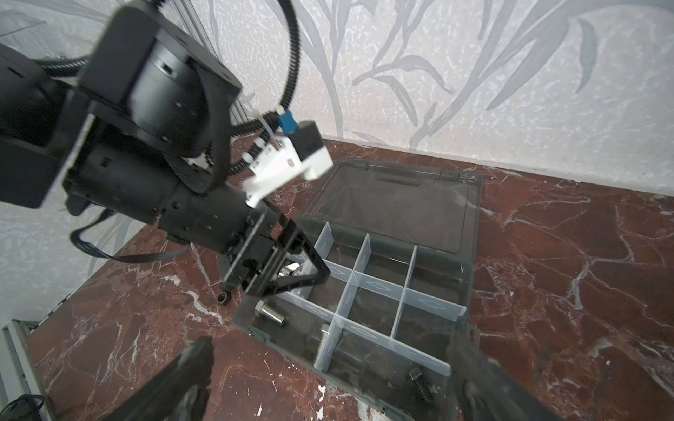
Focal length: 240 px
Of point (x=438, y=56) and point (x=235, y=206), point (x=235, y=206) is higher.
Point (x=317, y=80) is 0.128 m above the table.
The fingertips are 0.269 m off the table.
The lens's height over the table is 0.371 m.
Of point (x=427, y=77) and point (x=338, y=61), point (x=338, y=61) is higher.
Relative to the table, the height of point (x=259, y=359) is 0.000 m.
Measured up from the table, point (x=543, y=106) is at 0.097 m.
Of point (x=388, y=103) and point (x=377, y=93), point (x=377, y=93) is higher.
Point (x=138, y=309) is 0.000 m above the table.
